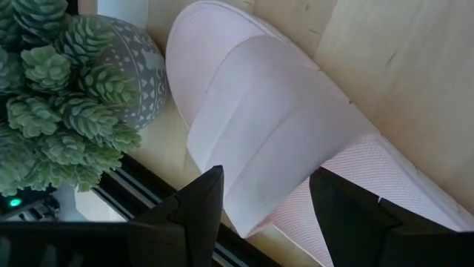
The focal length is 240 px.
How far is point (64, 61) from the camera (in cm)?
11.3
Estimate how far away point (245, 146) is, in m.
0.127
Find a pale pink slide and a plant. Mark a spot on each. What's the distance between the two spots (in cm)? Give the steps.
Pale pink slide: pixel (277, 125), depth ~ 11.5 cm
Plant: pixel (67, 138), depth ~ 12.9 cm
Gap in the image plane ~ 11.2 cm
Depth gap = 12.9 - 11.5 = 1.4 cm
Distance = sqrt(gap in the image plane**2 + depth gap**2) = sqrt(11.2**2 + 1.4**2) = 11.3 cm
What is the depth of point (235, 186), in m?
0.133
